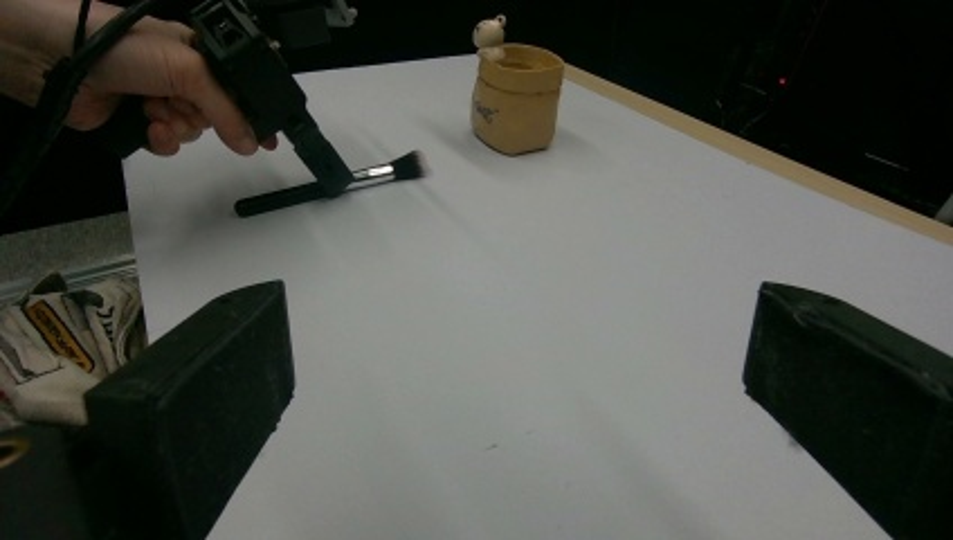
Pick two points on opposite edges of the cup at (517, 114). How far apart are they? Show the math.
Physical span ≈ 10.1 cm
Endpoints: (516, 154), (519, 44)
Span in pixels = √((519 - 516)² + (154 - 44)²) = 110 px
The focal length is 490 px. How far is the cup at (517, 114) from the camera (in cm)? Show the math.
Distance from the camera = focal length × physical span / span in pixels = 490 × 10.1 / 110 = 45.0 cm
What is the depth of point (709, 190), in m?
0.412
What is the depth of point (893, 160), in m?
1.519
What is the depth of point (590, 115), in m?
0.536
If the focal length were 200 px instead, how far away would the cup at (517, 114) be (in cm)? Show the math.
Distance from the camera = focal length × physical span / span in pixels = 200 × 10.1 / 110 = 18.4 cm
